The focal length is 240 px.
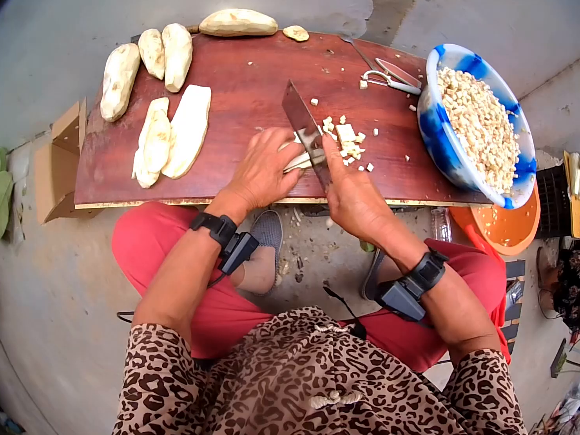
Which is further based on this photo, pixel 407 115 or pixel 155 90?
pixel 407 115

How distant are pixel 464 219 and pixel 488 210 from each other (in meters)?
0.272

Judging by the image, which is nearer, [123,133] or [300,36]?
[123,133]

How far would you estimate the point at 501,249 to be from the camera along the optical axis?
0.541 meters

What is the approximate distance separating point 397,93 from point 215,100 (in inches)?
15.20

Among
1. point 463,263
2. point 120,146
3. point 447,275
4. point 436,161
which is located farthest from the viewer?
point 436,161

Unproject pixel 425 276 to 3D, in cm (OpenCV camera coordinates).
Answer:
(15.9, 7.0, 24.6)

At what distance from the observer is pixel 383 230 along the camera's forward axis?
0.266 metres

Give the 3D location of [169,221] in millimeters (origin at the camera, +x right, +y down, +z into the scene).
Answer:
(-168, 5, 307)

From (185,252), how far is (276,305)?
445mm

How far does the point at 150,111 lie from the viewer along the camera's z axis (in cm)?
36.7

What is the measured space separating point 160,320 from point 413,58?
0.734 m

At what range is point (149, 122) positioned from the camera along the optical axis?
0.361 metres

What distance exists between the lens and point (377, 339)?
1.153ft

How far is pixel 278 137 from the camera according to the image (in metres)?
0.350

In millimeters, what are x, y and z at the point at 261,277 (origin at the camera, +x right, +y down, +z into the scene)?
(-68, 140, 550)

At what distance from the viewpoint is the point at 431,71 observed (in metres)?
0.313

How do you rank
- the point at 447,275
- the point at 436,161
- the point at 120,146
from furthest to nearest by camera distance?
1. the point at 436,161
2. the point at 120,146
3. the point at 447,275

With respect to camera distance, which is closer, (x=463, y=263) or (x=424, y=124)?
(x=463, y=263)

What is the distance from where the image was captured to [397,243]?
26.1cm

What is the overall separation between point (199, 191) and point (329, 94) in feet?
0.997

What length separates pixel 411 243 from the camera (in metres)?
0.260

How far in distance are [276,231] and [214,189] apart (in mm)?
269
